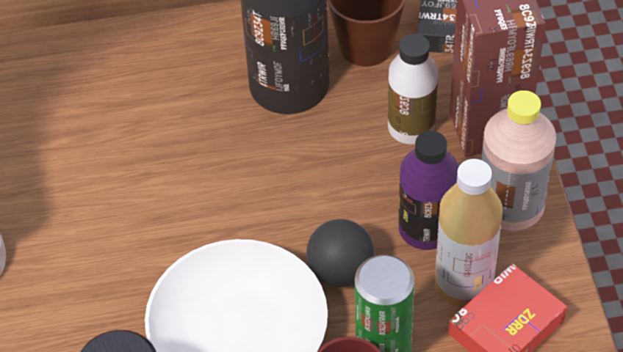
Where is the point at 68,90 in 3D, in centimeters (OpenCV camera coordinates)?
(-26.6, -9.4, 165.8)

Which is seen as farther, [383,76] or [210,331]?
[383,76]

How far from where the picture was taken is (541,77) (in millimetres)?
2441

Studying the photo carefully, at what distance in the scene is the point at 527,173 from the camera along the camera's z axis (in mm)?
1453

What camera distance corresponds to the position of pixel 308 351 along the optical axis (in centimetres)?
142.8

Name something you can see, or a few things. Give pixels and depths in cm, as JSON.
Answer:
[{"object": "bottle", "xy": [468, 235], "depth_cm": 137.8}, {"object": "can", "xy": [385, 303], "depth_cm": 133.4}]

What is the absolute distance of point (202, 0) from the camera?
6.432ft

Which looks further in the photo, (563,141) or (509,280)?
(563,141)

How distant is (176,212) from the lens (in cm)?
155.8

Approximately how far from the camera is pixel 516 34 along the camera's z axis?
144.2 cm

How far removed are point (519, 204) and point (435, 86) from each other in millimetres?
151

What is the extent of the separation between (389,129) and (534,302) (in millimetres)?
266

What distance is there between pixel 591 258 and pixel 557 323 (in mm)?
799

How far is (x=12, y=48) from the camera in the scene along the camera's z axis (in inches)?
66.80

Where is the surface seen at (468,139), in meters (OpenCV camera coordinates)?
(0.162, -0.038, 1.564)

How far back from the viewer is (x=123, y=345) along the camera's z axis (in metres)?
1.341

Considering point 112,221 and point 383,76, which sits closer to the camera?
point 112,221

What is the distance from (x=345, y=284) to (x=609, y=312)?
32.27 inches
